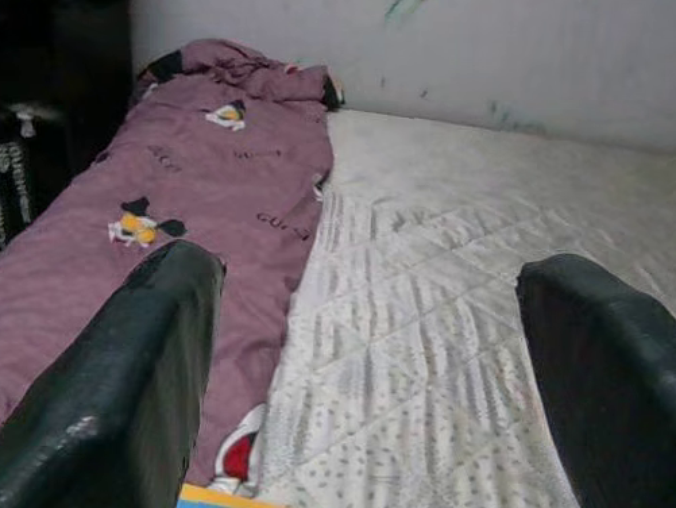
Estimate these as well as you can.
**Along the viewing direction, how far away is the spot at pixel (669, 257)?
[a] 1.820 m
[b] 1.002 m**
[b]

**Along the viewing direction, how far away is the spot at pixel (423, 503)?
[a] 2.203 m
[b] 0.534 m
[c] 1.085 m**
[b]

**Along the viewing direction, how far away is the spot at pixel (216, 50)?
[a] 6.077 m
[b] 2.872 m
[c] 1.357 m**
[c]

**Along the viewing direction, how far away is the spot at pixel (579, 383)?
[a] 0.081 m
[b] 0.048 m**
[a]

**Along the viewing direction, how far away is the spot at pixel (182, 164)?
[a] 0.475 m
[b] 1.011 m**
[b]

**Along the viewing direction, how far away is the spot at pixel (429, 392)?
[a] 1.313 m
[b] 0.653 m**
[b]

